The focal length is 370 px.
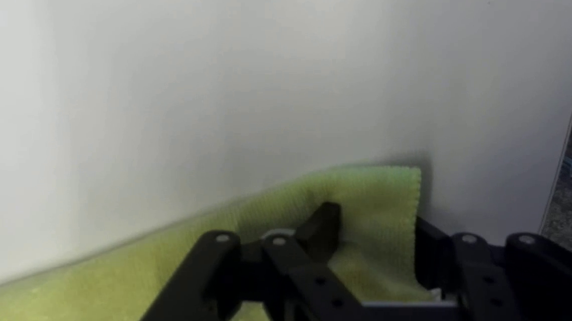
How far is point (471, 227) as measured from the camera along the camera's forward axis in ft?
0.528

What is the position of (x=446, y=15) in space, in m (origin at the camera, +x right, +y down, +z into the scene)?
(0.062, -0.056, 0.143)

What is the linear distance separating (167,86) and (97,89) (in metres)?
0.027

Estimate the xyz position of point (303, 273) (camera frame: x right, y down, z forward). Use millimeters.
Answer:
(5, 31, 99)

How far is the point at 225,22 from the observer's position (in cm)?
14.3

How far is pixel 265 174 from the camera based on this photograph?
156mm

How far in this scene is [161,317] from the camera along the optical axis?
0.287 ft

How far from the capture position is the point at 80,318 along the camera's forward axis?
0.157 metres

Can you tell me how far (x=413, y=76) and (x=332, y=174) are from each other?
0.167 ft

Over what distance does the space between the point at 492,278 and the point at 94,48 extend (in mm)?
153

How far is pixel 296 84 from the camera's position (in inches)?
5.86

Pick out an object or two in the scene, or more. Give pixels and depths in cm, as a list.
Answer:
- table [567,112]: 14.8 cm

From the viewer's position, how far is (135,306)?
0.512ft

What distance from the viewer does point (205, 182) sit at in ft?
0.512

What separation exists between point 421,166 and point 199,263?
0.327ft
